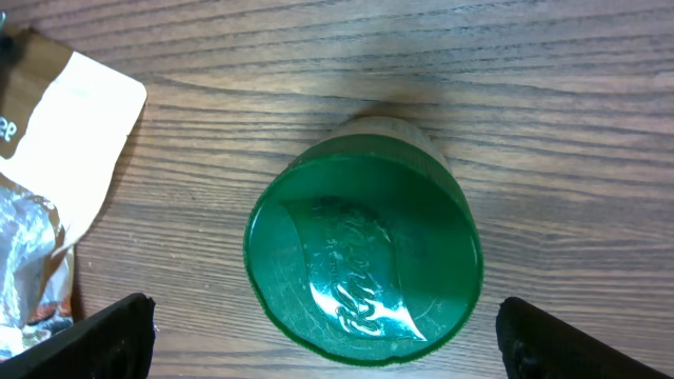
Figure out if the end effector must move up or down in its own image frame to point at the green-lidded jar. up
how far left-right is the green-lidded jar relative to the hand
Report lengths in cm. right 0.8 cm
